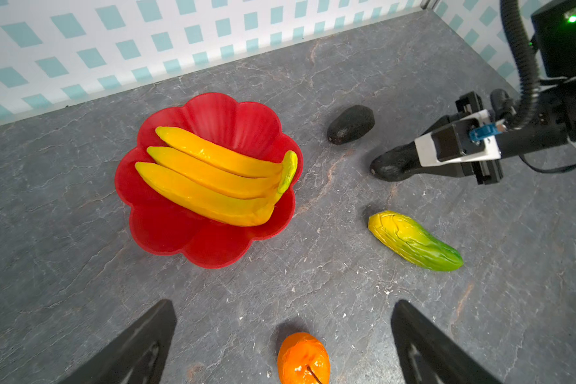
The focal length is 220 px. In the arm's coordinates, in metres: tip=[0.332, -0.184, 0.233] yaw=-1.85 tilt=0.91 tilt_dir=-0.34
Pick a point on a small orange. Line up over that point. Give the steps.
Small orange: at (303, 356)
Spot straight below the gripper: (266, 305)
Offset right in the image ≈ 0.041 m
Offset up in the image ≈ -0.049 m
Image right, in the arm's axes = (cos(yaw), sin(yaw)) = (cos(-1.85), sin(-1.85)) = (-0.276, -0.961)
Image up, in the arm's axes = (-sin(yaw), cos(yaw)) = (0.961, -0.276)
Move = offset right * image right + offset up * image up = 0.041 * (-0.276, -0.961) + (-0.049) * (0.961, -0.276) = (-0.058, -0.026) m
New position = tip + move = (0.332, -0.184) + (-0.058, -0.026) = (0.274, -0.210) m
Distance to move = sqrt((-0.058)^2 + (-0.026)^2) = 0.064 m
Lined up before the move (within 0.02 m)? 0.064 >= 0.02, so no
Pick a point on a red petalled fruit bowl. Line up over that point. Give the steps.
Red petalled fruit bowl: at (242, 126)
Spot straight below the gripper: (266, 305)
Offset right in the image ≈ -0.046 m
Offset up in the image ≈ 0.255 m
Image right, in the arm's axes = (cos(yaw), sin(yaw)) = (cos(-1.85), sin(-1.85)) = (-0.276, -0.961)
Image up, in the arm's axes = (-sin(yaw), cos(yaw)) = (0.961, -0.276)
Move = offset right * image right + offset up * image up = -0.046 * (-0.276, -0.961) + 0.255 * (0.961, -0.276) = (0.258, -0.026) m
New position = tip + move = (0.332, -0.184) + (0.258, -0.026) = (0.590, -0.210) m
Distance to move = sqrt(0.258^2 + (-0.026)^2) = 0.259 m
Lined up before the move (within 0.02 m)? 0.259 >= 0.02, so no
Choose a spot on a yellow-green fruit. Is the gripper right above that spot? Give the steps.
Yellow-green fruit: at (394, 228)
Spot straight below the gripper: (266, 305)
Offset right in the image ≈ 0.176 m
Offset up in the image ≈ 0.087 m
Image right, in the arm's axes = (cos(yaw), sin(yaw)) = (cos(-1.85), sin(-1.85)) = (-0.276, -0.961)
Image up, in the arm's axes = (-sin(yaw), cos(yaw)) = (0.961, -0.276)
Move = offset right * image right + offset up * image up = 0.176 * (-0.276, -0.961) + 0.087 * (0.961, -0.276) = (0.035, -0.193) m
New position = tip + move = (0.332, -0.184) + (0.035, -0.193) = (0.367, -0.377) m
Distance to move = sqrt(0.035^2 + (-0.193)^2) = 0.196 m
Lined up (within 0.02 m)? 0.196 >= 0.02, so no
